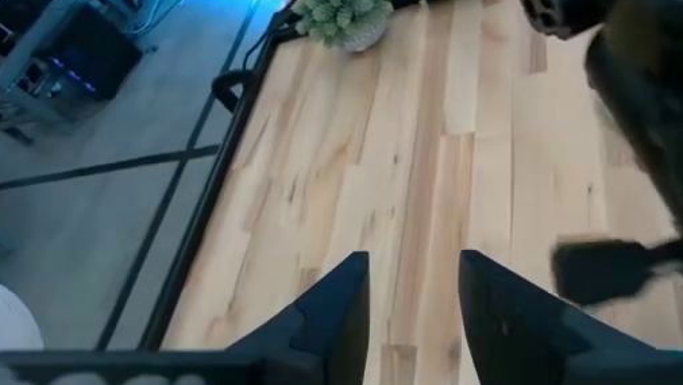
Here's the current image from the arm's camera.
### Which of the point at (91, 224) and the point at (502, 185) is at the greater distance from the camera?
the point at (91, 224)

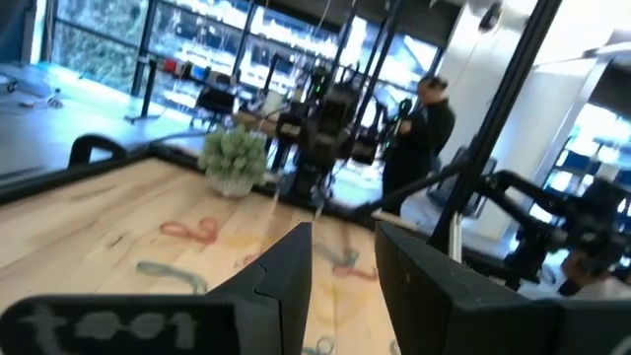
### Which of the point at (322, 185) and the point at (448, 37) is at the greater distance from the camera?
the point at (448, 37)

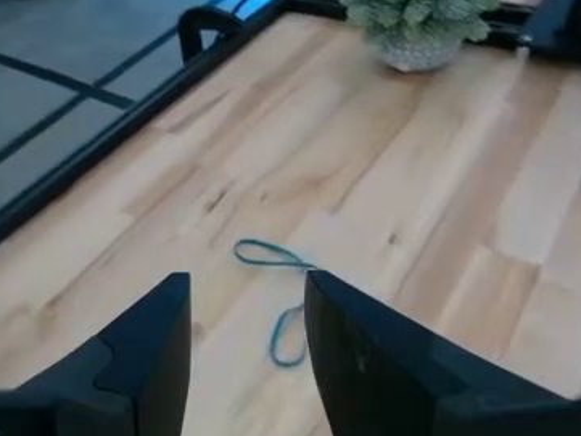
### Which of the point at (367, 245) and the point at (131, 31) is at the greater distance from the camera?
the point at (131, 31)

